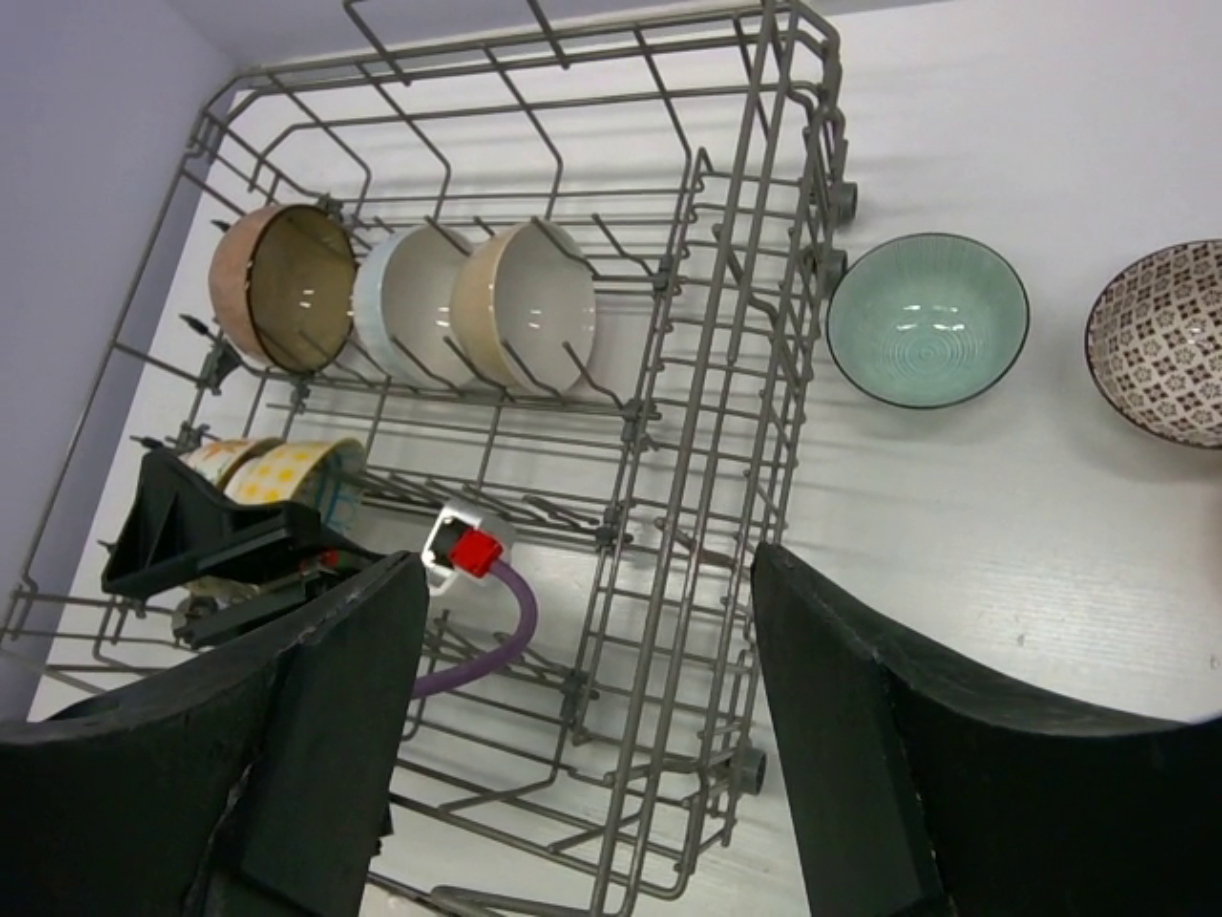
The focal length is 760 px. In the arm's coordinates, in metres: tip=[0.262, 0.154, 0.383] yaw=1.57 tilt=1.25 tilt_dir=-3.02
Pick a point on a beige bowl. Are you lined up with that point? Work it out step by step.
Beige bowl: pixel (527, 306)
Spot straight below the gripper: (819, 682)
Error right in the picture: about -0.154 m
Error up in the picture: about 0.242 m
Picture right, in the arm's axes = (cos(yaw), sin(yaw)) = (cos(1.57), sin(1.57)) = (0.001, 1.000)
Picture up, in the arm's axes = (-sin(yaw), cos(yaw)) = (-1.000, 0.001)
Move = error right * picture right + error up * picture up = -0.154 * (0.001, 1.000) + 0.242 * (-1.000, 0.001) = (-0.242, -0.154) m
Target = tip + move = (0.262, 0.154) + (-0.242, -0.154) = (0.020, 0.000) m
Length of the move = sqrt((-0.242)^2 + (-0.154)^2) = 0.287 m
Lined up (within 0.02 m)? 0.287 >= 0.02, so no
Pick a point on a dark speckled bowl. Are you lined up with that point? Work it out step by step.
Dark speckled bowl: pixel (1163, 344)
Spot straight below the gripper: (819, 682)
Error right in the picture: about 0.216 m
Error up in the picture: about 0.176 m
Picture right, in the arm's axes = (cos(yaw), sin(yaw)) = (cos(1.57), sin(1.57)) = (0.001, 1.000)
Picture up, in the arm's axes = (-sin(yaw), cos(yaw)) = (-1.000, 0.001)
Move = error right * picture right + error up * picture up = 0.216 * (0.001, 1.000) + 0.176 * (-1.000, 0.001) = (-0.176, 0.216) m
Target = tip + move = (0.262, 0.154) + (-0.176, 0.216) = (0.086, 0.370) m
Length of the move = sqrt((-0.176)^2 + 0.216^2) = 0.279 m
Lined up (within 0.02 m)? 0.279 >= 0.02, so no
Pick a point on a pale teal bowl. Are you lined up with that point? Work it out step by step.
Pale teal bowl: pixel (927, 321)
Spot straight below the gripper: (819, 682)
Error right in the picture: about 0.093 m
Error up in the picture: about 0.212 m
Picture right, in the arm's axes = (cos(yaw), sin(yaw)) = (cos(1.57), sin(1.57)) = (0.001, 1.000)
Picture up, in the arm's axes = (-sin(yaw), cos(yaw)) = (-1.000, 0.001)
Move = error right * picture right + error up * picture up = 0.093 * (0.001, 1.000) + 0.212 * (-1.000, 0.001) = (-0.212, 0.093) m
Target = tip + move = (0.262, 0.154) + (-0.212, 0.093) = (0.050, 0.247) m
Length of the move = sqrt((-0.212)^2 + 0.093^2) = 0.232 m
Lined up (within 0.02 m)? 0.232 >= 0.02, so no
